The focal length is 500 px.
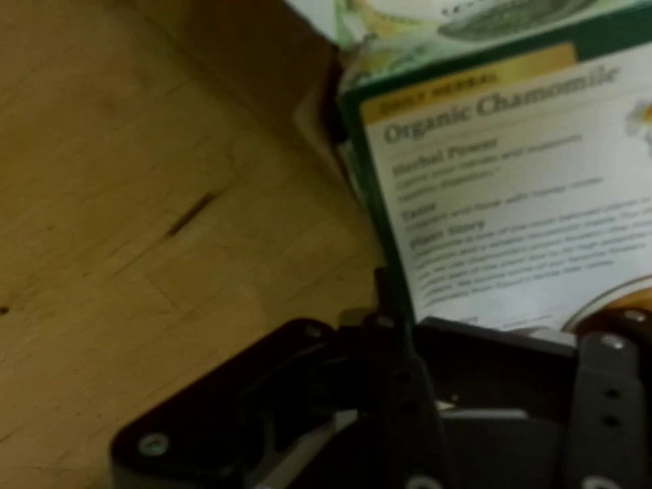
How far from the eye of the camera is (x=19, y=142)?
0.131 meters

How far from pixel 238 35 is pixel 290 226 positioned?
0.224ft

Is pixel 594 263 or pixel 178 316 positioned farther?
pixel 178 316

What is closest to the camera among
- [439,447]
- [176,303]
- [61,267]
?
[439,447]

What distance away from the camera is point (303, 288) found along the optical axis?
20.1cm

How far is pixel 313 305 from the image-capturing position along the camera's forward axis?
20.8cm

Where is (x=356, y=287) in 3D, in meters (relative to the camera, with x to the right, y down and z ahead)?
(0.013, 0.018, 0.213)

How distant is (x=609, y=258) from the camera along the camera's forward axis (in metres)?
0.121

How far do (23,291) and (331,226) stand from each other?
0.107 meters

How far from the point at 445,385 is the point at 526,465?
4.7cm

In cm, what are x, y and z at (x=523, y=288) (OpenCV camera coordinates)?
(4.8, 1.1, 12.4)

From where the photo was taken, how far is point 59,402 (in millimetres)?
178

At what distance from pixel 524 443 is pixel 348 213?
0.119 m

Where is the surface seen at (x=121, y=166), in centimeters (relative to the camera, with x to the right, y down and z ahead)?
(-6.1, -2.3, 14.6)

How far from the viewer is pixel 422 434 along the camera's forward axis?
0.081 metres

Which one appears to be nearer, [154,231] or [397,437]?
[397,437]

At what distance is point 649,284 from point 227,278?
128 millimetres

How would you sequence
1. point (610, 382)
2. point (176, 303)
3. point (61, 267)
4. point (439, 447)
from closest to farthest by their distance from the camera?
point (439, 447) → point (610, 382) → point (61, 267) → point (176, 303)

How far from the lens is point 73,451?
193 mm

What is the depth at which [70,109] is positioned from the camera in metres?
0.133

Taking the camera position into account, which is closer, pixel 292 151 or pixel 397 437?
pixel 397 437

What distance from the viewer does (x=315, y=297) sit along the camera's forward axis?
0.676 feet

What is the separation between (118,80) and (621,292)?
141 millimetres
